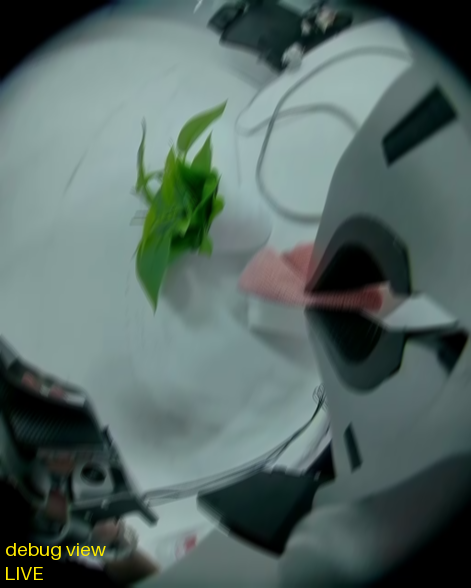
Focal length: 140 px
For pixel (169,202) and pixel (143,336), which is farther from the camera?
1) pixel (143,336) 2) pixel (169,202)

1

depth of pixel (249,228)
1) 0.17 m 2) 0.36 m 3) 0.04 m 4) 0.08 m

1

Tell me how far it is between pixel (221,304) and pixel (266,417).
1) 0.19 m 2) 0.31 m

2

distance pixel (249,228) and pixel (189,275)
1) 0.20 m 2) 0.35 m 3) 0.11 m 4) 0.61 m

3

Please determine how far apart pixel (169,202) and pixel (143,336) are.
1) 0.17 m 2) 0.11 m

1

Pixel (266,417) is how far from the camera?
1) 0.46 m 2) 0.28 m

2

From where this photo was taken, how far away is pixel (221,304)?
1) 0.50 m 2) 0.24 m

2

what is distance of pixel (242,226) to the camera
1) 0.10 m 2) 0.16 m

2

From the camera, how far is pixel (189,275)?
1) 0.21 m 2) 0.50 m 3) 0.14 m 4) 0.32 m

1

